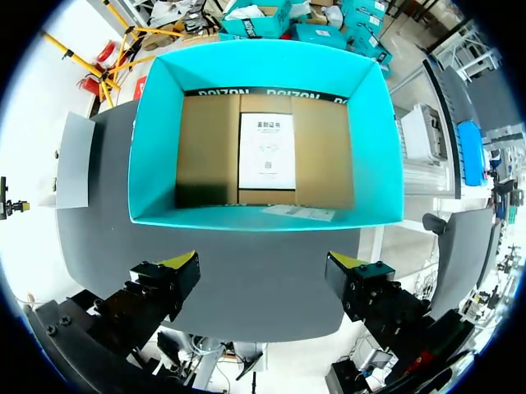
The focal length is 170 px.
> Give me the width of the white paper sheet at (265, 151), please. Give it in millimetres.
113 millimetres
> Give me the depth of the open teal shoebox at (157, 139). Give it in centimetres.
25.3 centimetres
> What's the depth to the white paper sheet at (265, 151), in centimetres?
34.5 centimetres
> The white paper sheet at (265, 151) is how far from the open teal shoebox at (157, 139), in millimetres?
211 millimetres
